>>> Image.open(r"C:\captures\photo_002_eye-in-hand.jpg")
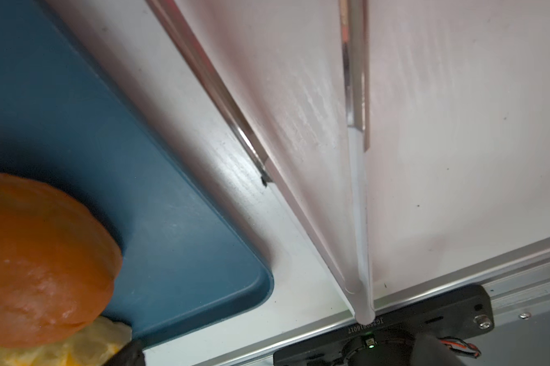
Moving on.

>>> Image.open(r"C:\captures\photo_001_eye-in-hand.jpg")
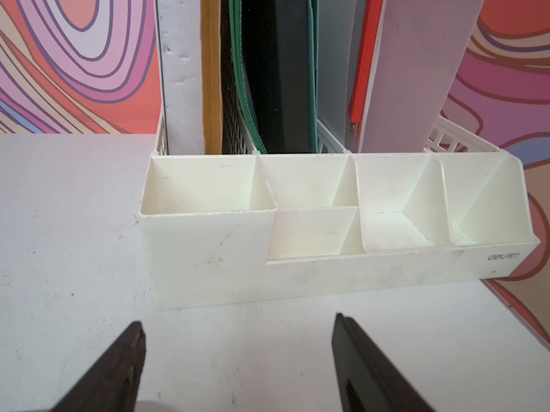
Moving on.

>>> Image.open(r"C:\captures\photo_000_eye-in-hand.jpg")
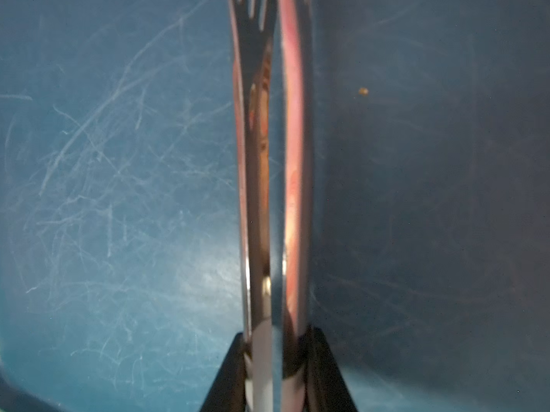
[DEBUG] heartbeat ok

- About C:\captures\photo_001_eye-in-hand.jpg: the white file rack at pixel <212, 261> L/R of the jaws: left
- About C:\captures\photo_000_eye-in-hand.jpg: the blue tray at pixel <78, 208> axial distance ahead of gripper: 4.6cm
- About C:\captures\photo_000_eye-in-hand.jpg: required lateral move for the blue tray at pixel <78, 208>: left
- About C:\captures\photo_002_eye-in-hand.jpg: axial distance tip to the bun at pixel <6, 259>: 2.9cm
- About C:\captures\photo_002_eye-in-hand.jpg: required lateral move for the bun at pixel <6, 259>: left
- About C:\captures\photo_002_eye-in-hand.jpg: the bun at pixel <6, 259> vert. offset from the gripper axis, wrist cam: up 1.6cm
